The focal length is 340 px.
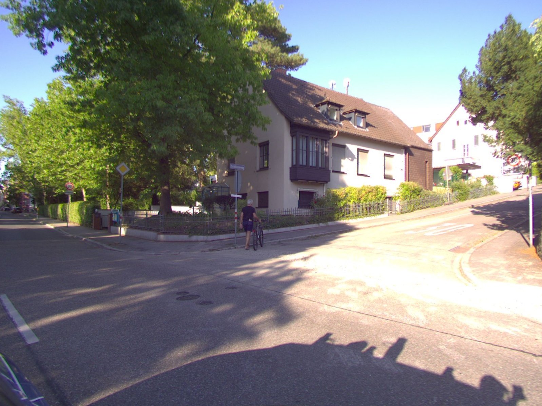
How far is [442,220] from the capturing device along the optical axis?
1719 cm

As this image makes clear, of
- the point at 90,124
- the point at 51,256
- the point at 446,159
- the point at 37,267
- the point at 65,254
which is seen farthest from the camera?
the point at 446,159

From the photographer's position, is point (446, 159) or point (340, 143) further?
point (446, 159)

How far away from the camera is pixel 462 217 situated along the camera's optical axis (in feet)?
57.9

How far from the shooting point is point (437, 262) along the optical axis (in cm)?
852

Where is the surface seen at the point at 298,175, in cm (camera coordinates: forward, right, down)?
(2013, 168, -160)

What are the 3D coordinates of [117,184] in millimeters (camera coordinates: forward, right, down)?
(26452, -11896, -1412)

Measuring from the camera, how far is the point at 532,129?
8.53m

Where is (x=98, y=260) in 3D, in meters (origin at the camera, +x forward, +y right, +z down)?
(10.05, -5.09, 1.63)

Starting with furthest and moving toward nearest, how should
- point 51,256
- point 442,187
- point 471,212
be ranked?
point 442,187
point 471,212
point 51,256

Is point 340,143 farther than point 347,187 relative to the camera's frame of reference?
Yes

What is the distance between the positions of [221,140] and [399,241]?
938 centimetres

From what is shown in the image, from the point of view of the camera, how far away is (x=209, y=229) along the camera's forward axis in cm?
1462

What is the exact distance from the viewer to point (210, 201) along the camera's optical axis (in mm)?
21017

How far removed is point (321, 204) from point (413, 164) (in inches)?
541

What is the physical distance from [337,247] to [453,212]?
13.8 m

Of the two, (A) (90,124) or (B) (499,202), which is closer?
(A) (90,124)

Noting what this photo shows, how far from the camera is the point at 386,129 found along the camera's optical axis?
91.3ft

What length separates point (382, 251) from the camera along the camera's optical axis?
10003 mm

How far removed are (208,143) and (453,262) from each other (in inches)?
440

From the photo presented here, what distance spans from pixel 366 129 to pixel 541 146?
17512 millimetres

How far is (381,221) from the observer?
18.9m

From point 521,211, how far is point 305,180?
12114 millimetres
